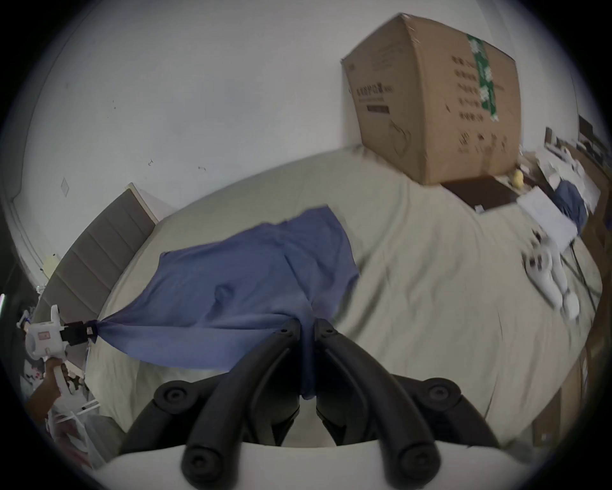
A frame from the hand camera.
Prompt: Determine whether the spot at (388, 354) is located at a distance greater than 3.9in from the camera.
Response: yes

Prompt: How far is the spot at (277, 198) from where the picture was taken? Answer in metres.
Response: About 0.608m from the camera.

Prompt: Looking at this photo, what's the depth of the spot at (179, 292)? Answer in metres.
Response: Approximately 0.358m.

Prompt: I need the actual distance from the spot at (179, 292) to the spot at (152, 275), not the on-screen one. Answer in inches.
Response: Roughly 12.4in.

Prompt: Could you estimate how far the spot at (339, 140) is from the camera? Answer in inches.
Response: 35.1in.

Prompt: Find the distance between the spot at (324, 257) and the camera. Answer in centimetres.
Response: The spot at (324, 257) sits about 32.4cm away.

